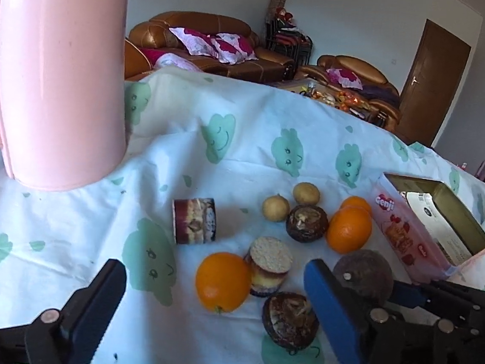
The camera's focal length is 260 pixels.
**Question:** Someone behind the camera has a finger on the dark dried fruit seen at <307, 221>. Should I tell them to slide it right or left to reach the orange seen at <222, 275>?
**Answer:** Left.

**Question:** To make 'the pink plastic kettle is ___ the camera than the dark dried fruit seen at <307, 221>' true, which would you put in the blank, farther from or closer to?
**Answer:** Closer to.

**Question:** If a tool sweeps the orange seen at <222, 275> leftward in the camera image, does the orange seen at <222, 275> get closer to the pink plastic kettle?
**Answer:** Yes.

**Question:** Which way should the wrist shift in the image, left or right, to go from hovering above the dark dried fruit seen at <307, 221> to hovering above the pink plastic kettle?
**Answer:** Left.

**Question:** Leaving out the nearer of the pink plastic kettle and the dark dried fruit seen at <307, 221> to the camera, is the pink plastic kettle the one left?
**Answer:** No.

